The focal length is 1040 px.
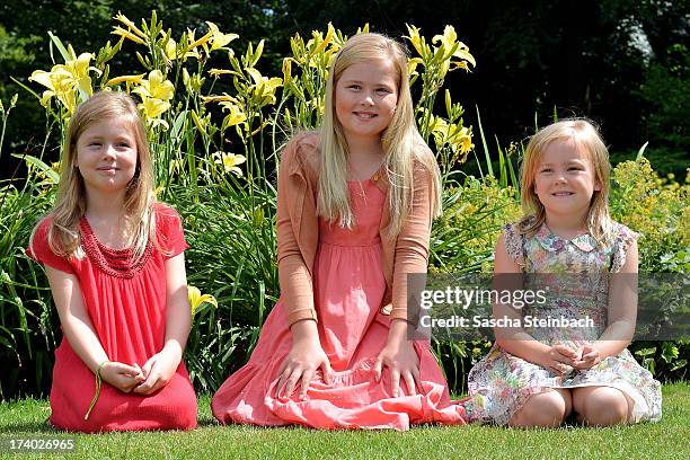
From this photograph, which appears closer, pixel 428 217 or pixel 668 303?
pixel 428 217

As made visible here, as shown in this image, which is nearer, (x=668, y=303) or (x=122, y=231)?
(x=122, y=231)

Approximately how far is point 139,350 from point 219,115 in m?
10.6

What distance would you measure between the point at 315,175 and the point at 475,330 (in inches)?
46.0

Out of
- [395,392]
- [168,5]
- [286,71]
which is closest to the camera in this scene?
[395,392]

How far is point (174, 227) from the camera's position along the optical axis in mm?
3660

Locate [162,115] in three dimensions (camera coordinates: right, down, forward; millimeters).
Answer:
(-914, -574, 5199)

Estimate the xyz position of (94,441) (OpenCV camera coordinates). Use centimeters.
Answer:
(-75, 63, 310)

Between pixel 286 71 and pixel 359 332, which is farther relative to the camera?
pixel 286 71

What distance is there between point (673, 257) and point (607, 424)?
1624 millimetres

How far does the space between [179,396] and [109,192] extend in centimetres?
74

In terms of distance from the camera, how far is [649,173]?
5.30 meters

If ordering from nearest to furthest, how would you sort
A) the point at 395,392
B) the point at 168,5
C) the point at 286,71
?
the point at 395,392
the point at 286,71
the point at 168,5

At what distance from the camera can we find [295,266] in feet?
12.0

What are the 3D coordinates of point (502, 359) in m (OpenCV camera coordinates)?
(0.55, 0.45, 3.59)

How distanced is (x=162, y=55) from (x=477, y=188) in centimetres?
166

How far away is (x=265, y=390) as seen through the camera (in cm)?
354

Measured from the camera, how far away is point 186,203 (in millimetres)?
4559

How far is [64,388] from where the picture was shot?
339cm

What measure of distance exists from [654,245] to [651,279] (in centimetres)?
21

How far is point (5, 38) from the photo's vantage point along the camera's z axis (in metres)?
17.2

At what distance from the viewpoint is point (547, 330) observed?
3600mm

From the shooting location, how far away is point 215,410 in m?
3.60
